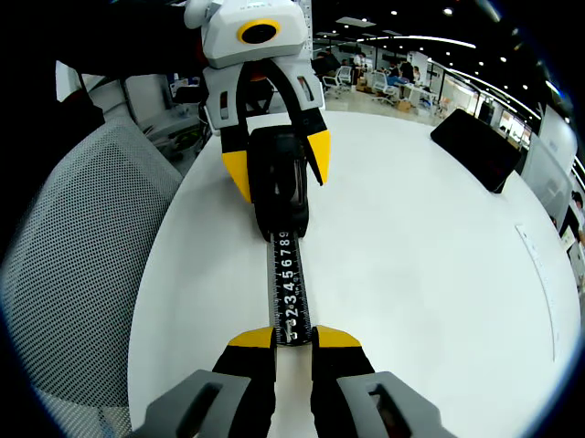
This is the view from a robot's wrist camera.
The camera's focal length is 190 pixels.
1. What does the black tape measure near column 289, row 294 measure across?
around 0.023 metres
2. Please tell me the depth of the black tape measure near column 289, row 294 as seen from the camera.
around 0.129 metres
